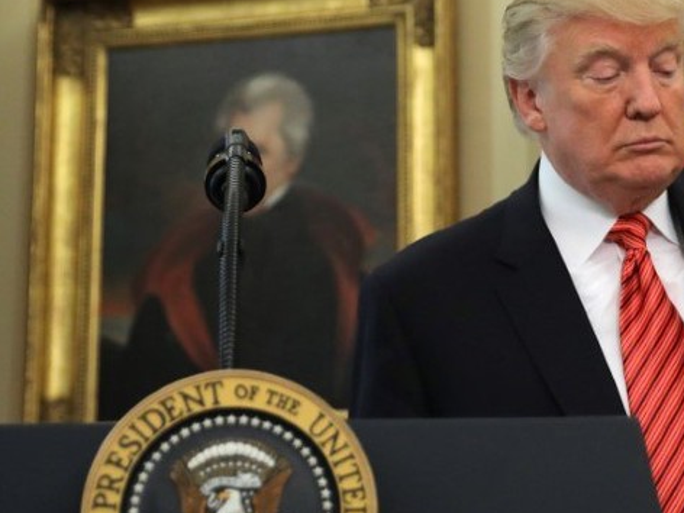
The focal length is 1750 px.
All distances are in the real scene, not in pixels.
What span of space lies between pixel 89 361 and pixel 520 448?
153 inches

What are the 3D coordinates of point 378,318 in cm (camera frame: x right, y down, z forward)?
(4, 7, 204)

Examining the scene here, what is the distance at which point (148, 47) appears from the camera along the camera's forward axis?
524 cm

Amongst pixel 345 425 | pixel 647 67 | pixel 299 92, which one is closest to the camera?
pixel 345 425

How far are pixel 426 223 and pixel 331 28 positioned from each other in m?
0.66

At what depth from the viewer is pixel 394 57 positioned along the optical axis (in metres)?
4.95

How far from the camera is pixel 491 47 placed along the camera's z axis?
4916 mm

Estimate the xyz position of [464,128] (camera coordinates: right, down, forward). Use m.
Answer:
(0.34, -0.36, 4.90)

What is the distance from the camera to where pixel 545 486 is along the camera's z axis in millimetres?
1257

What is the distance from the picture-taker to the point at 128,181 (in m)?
5.17

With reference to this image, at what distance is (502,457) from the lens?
1.27 meters

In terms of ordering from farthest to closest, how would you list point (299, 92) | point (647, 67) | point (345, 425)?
1. point (299, 92)
2. point (647, 67)
3. point (345, 425)

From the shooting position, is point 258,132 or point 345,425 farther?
point 258,132

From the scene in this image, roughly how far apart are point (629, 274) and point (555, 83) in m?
0.25

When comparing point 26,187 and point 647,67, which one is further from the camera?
point 26,187

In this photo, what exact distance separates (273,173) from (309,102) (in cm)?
23

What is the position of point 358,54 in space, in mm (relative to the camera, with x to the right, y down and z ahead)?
(48, -577, 5004)

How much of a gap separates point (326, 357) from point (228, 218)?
3433 mm

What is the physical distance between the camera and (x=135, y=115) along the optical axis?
17.1 ft

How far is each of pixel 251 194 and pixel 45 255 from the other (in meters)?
3.68

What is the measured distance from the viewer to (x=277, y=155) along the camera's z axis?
16.4 feet

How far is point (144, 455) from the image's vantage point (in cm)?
123

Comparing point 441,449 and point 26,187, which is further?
point 26,187
